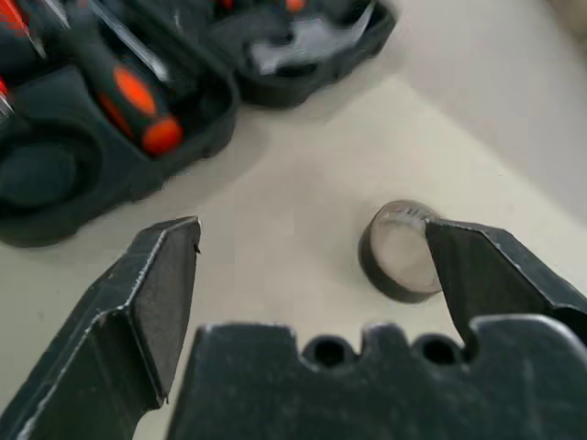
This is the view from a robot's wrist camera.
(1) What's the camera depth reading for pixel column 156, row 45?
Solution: 8.9 inches
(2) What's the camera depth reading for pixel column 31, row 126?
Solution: 7.2 inches
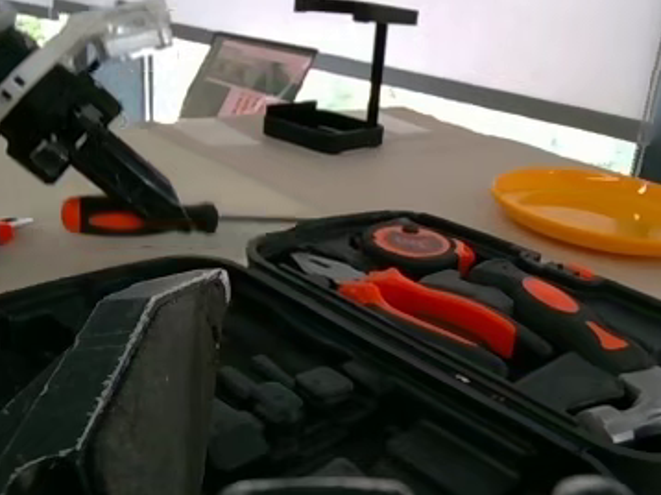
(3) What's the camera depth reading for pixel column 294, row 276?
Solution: 14.3 inches
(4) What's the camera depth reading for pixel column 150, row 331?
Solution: 2.9 inches
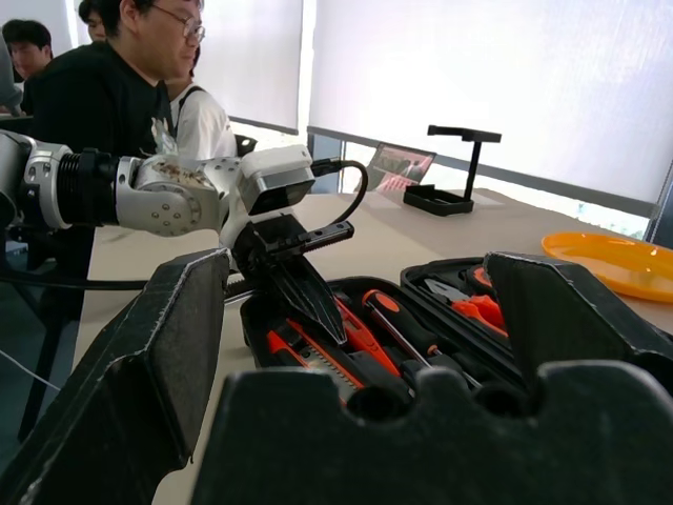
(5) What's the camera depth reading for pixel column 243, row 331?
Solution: 11.8 inches
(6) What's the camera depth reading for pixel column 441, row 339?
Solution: 12.1 inches
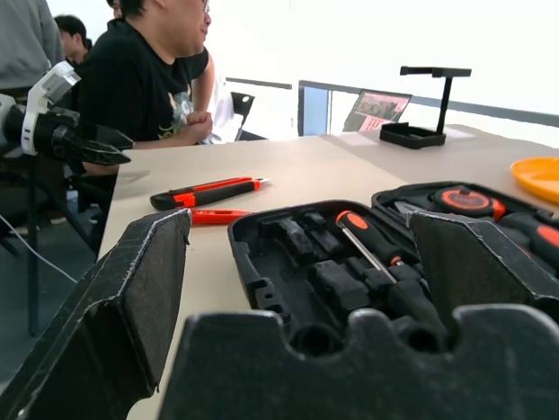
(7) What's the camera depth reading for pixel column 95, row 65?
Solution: 32.8 inches
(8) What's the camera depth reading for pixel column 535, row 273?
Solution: 2.4 inches
